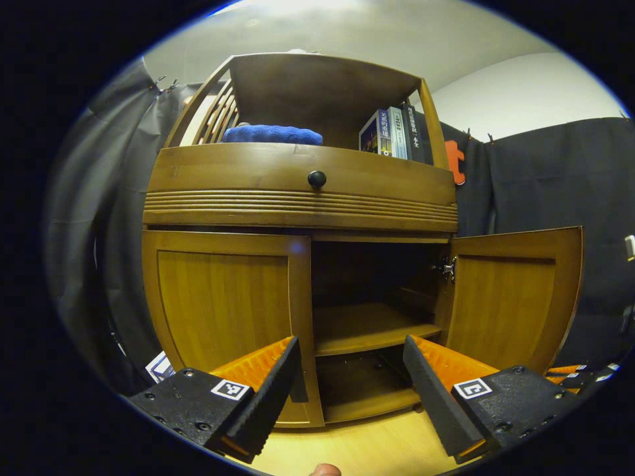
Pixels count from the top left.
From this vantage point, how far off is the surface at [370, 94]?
50.1cm
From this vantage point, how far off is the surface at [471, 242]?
26.8cm
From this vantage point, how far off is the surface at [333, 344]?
32.7cm
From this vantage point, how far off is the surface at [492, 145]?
73.8cm
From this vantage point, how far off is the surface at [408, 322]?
40.2cm
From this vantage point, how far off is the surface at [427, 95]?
37.4cm
